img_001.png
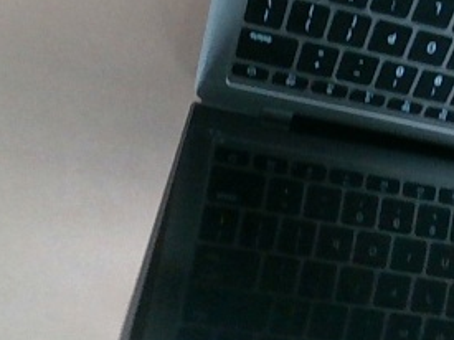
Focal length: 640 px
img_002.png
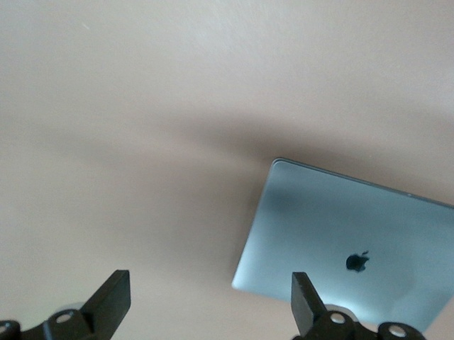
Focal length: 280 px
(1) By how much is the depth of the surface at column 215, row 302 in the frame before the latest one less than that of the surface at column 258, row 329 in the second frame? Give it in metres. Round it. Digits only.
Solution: 0.21
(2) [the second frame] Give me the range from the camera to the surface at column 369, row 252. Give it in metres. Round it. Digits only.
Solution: 0.38
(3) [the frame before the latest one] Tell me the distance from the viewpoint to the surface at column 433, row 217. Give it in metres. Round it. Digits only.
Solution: 0.29
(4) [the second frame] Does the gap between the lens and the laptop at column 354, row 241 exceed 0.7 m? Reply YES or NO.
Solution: NO
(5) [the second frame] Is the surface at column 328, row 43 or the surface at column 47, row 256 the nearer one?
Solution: surface at column 328, row 43
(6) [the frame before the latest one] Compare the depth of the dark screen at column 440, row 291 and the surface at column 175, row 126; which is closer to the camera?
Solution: dark screen at column 440, row 291
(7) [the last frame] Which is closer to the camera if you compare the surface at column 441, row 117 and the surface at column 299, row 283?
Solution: surface at column 299, row 283
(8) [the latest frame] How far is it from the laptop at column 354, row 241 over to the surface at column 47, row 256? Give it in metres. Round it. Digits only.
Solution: 0.45
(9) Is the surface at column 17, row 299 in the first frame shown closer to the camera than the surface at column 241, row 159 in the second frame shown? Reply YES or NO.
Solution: NO
